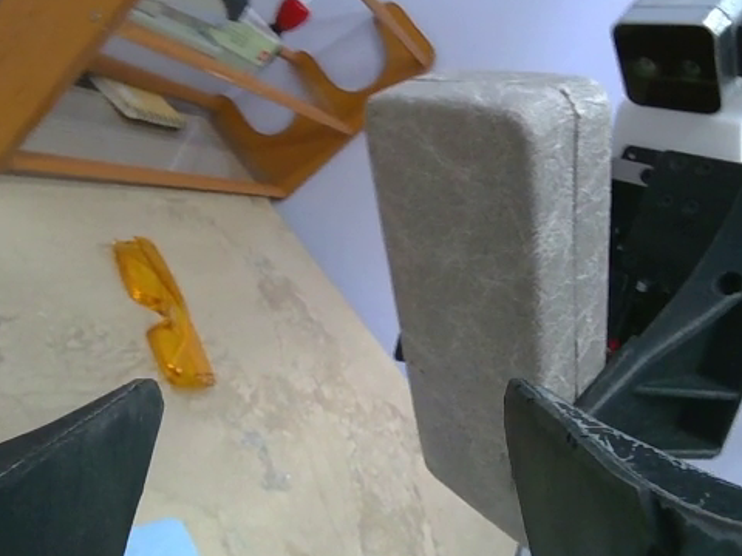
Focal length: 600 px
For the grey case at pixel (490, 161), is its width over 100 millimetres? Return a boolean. false
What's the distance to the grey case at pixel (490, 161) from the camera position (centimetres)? Looks like 14.5 centimetres.
